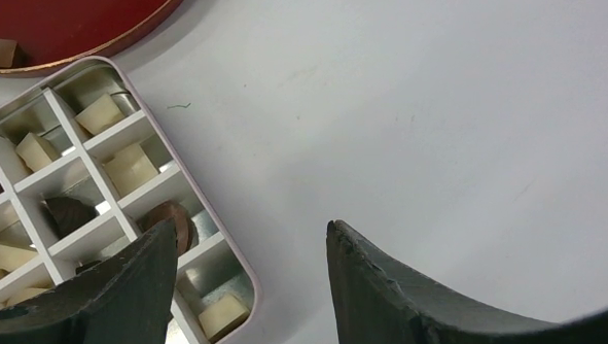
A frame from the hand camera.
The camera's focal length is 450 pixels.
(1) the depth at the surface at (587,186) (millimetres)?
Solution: The surface at (587,186) is at a depth of 321 mm.
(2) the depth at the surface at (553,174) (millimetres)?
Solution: The surface at (553,174) is at a depth of 321 mm.
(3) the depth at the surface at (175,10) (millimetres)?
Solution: The surface at (175,10) is at a depth of 326 mm.
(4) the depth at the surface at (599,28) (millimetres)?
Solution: The surface at (599,28) is at a depth of 353 mm.
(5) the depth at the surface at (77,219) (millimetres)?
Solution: The surface at (77,219) is at a depth of 260 mm.
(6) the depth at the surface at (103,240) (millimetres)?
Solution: The surface at (103,240) is at a depth of 249 mm.
